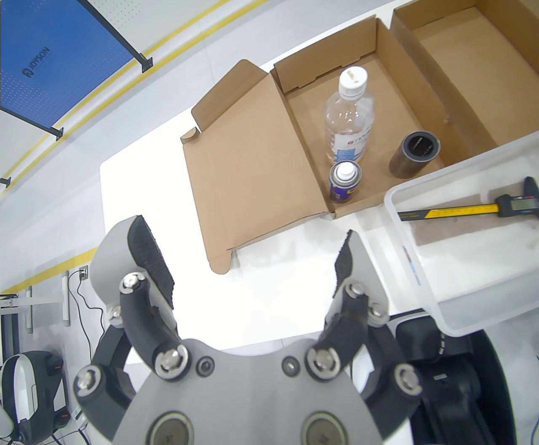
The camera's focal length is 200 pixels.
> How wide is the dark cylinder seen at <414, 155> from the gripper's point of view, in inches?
2.0 in
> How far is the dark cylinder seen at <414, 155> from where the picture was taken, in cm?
30.6 cm
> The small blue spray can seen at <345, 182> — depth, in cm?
28.4 cm
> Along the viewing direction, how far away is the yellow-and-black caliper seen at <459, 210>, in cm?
30.5 cm
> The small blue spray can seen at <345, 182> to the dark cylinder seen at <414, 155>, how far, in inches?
5.3 in
